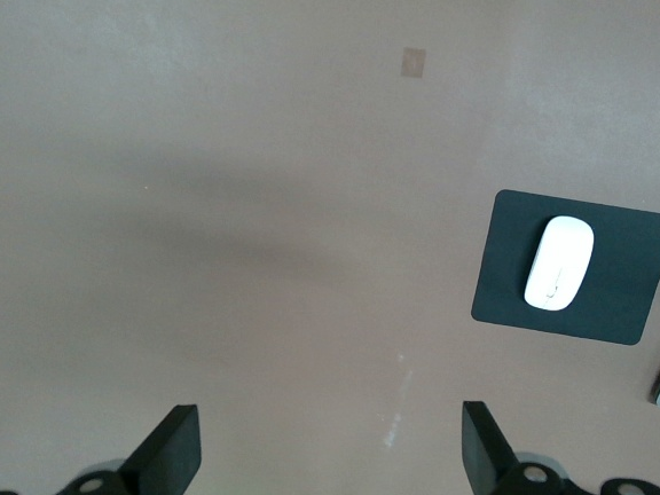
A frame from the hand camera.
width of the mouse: 60mm
